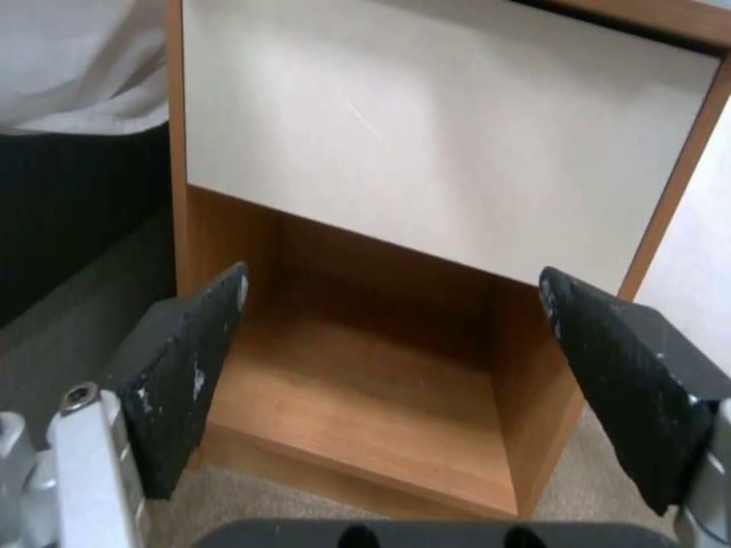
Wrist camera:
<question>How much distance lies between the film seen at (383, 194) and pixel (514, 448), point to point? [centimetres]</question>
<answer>no film in view</answer>
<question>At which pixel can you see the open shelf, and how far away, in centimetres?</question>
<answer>(365, 396), 48.4 cm</answer>
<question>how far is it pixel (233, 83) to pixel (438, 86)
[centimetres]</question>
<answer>14.5</answer>
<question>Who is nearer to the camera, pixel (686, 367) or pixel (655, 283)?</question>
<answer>pixel (686, 367)</answer>
